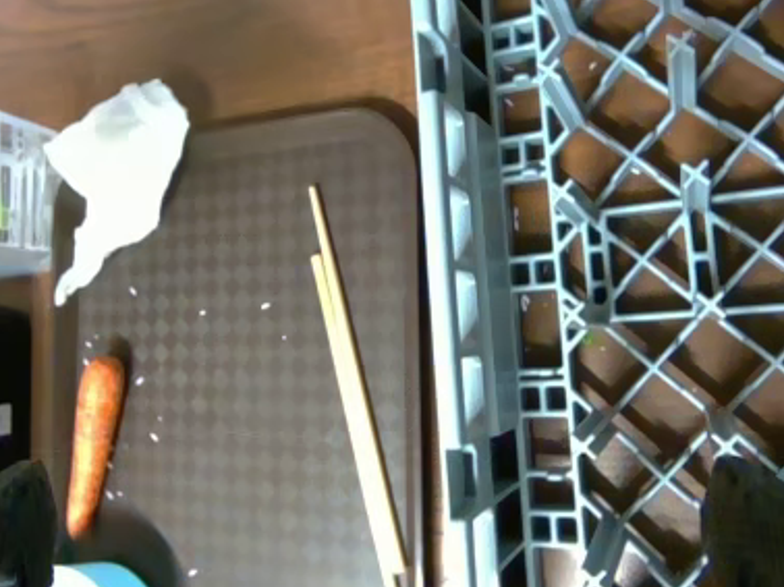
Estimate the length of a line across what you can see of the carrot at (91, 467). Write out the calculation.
Physical span ≈ 13.1 cm
Edge pixels: (83, 531), (105, 358)
Span in pixels = sqrt((105 - 83)^2 + (531 - 358)^2) = 174 px
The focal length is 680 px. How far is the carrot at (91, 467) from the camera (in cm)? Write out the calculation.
Depth = focal length * physical span / span in pixels = 680 * 13.1 / 174 = 51.2 cm
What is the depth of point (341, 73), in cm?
44.2
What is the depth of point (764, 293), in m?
0.320
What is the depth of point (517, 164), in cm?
37.0
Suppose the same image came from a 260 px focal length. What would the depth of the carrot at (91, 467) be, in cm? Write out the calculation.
Depth = focal length * physical span / span in pixels = 260 * 13.1 / 174 = 19.6 cm
